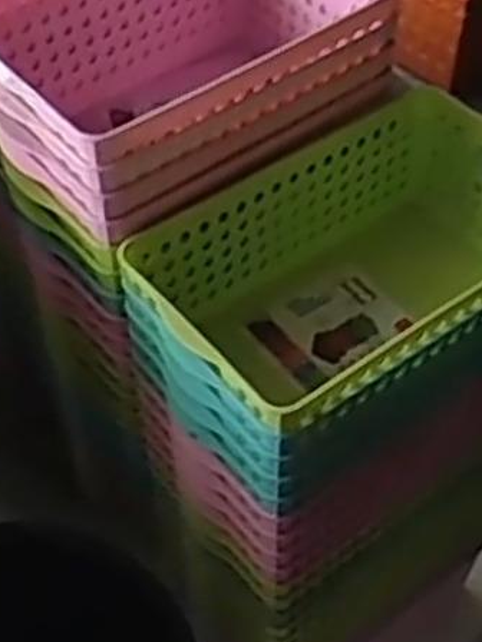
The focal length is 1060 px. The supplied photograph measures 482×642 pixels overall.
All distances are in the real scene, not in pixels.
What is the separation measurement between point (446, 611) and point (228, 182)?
1.755 feet

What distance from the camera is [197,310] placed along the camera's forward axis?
733mm

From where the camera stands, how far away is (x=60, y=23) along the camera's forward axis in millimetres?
749

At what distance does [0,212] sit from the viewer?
794mm

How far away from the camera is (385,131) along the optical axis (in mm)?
756

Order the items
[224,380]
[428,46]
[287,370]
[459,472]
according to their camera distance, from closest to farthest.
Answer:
[224,380], [287,370], [459,472], [428,46]

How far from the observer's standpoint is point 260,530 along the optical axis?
68.5 cm

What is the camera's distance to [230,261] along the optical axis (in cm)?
72.6

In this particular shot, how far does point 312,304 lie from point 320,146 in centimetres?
11.0

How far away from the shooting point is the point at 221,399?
622mm

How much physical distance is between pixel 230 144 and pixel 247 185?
0.041 meters

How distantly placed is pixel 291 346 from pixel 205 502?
0.122 metres

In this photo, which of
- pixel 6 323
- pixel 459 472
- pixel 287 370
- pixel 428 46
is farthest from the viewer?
pixel 428 46

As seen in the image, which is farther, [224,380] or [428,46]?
[428,46]

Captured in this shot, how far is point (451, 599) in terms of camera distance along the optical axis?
1.019m

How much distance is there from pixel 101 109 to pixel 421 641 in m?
0.572

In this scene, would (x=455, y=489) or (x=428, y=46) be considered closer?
(x=455, y=489)

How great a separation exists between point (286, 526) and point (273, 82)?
0.280 m

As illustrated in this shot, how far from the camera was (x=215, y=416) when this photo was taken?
0.639 m

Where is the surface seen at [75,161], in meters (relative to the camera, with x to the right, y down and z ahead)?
(-0.098, -0.094, 0.630)

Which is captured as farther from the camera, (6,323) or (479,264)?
(6,323)

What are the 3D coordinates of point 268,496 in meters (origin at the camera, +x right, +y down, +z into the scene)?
(0.017, 0.107, 0.645)

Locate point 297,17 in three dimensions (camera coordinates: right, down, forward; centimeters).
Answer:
(4.3, -22.8, 79.9)
